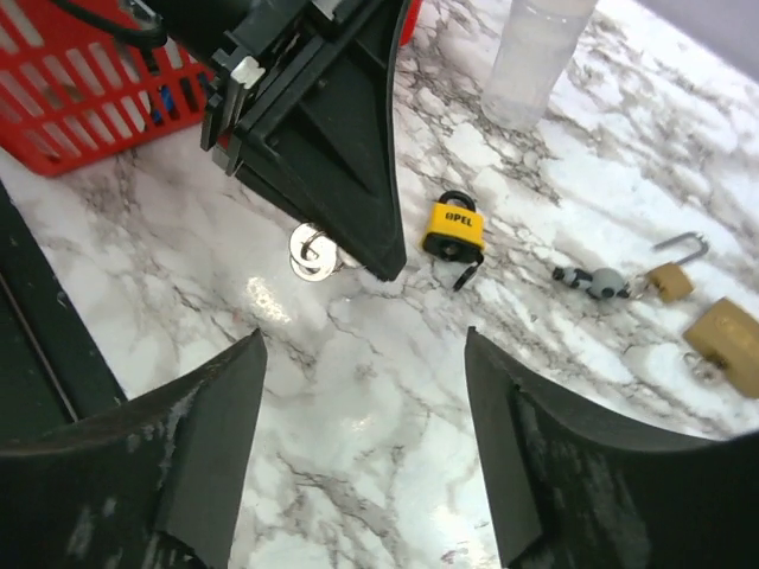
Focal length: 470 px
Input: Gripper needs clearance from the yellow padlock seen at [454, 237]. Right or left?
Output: Left.
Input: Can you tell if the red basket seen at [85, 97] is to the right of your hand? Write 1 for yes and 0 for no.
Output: 0
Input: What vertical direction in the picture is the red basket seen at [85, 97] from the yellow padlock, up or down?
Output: Up.
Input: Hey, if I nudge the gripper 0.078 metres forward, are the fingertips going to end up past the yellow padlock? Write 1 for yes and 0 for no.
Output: 0
